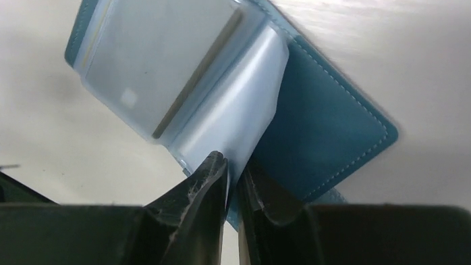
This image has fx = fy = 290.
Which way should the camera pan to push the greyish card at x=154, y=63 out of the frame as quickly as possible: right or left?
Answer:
Right.
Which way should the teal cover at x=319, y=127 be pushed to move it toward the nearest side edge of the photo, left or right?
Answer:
Right.
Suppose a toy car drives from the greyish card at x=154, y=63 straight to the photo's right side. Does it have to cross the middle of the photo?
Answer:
Yes.
